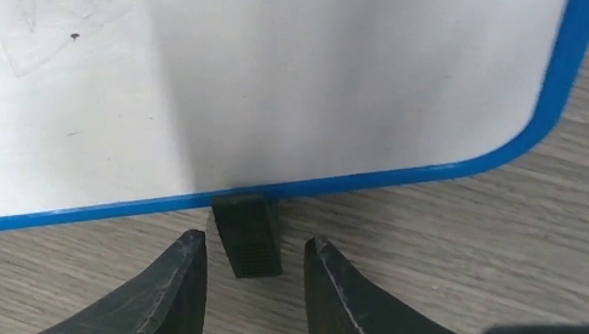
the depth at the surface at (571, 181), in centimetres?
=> 15.1 centimetres
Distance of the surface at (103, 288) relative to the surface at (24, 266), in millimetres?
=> 28 millimetres
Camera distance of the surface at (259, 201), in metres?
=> 0.137 metres
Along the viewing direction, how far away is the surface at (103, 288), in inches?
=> 6.5 inches
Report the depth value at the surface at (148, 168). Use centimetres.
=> 13.1 centimetres
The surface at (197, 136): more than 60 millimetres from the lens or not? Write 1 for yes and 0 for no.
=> 1
